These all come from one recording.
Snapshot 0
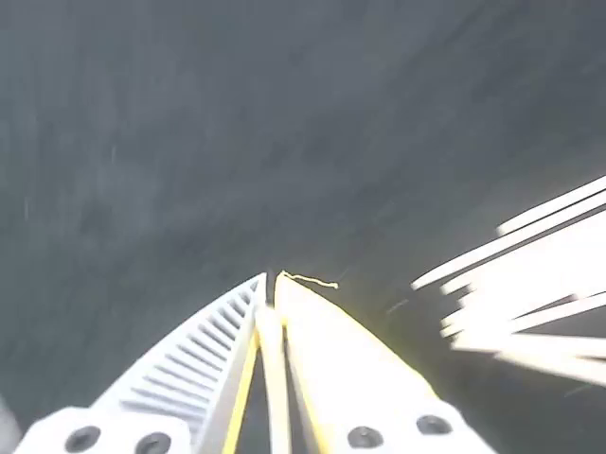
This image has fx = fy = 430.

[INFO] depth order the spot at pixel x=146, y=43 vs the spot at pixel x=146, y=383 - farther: The spot at pixel x=146, y=43.
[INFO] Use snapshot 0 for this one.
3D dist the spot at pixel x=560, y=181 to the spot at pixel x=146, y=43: 8.9 in.
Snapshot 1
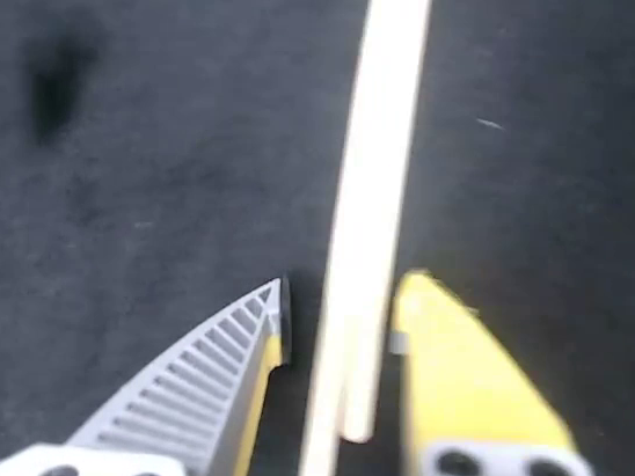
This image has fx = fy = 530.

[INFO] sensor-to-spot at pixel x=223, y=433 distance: 3.4 in.
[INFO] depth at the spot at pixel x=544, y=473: 3.0 in.
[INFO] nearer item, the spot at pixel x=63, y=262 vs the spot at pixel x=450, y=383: The spot at pixel x=450, y=383.
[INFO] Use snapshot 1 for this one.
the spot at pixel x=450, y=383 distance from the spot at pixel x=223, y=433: 1.6 in.
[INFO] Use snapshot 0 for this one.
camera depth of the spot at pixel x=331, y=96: 8.8 in.
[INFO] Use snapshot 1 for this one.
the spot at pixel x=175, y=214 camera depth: 5.2 in.
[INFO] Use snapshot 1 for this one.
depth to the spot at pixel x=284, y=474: 5.4 in.
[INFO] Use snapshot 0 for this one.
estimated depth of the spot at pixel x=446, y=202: 8.9 in.
